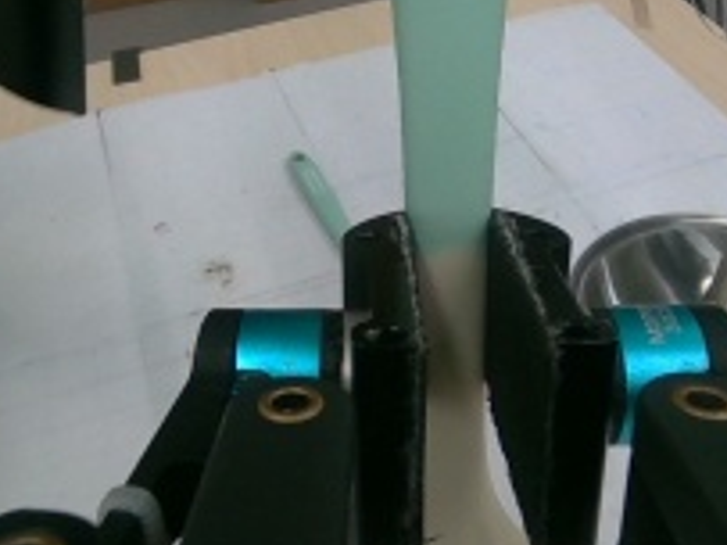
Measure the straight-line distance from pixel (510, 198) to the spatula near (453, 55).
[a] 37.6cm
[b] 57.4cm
a
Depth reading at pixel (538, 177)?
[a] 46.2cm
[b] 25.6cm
a
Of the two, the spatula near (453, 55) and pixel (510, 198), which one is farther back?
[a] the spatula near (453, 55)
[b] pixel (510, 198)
b
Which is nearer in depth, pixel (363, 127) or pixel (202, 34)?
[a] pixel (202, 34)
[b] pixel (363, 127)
b
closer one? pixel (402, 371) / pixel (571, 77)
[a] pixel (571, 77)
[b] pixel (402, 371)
b
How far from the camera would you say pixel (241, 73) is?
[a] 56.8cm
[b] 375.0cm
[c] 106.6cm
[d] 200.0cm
a
